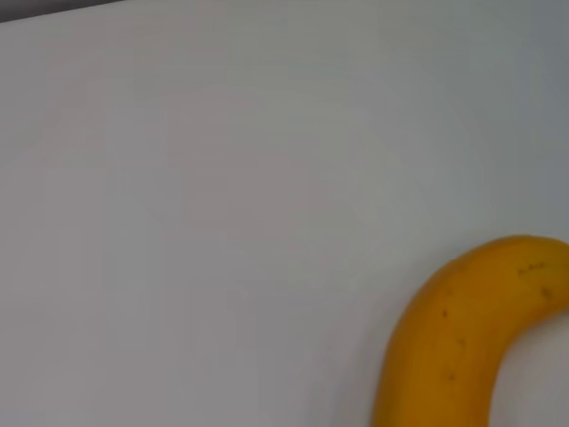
**Question:** In this picture, how far from the camera is the spot at pixel x=498, y=313?
**Answer:** The camera is separated from the spot at pixel x=498, y=313 by 188 millimetres.

**Question:** Please identify which of the spot at pixel x=553, y=370 and the spot at pixel x=21, y=190 is nearest the camera.
**Answer:** Looking at the spot at pixel x=553, y=370 and the spot at pixel x=21, y=190, what sits nearer the lens is the spot at pixel x=553, y=370.

**Question:** Is the camera closer to the spot at pixel x=119, y=29 than to the spot at pixel x=447, y=330? Yes or no?
**Answer:** no

**Question:** Depth estimate for the spot at pixel x=550, y=35, please.
**Answer:** As far as I can tell, the spot at pixel x=550, y=35 is 314 millimetres from the camera.

**Question:** Camera-to-spot at pixel x=204, y=65 range?
**Answer:** The z-distance from the camera to the spot at pixel x=204, y=65 is 317 millimetres.

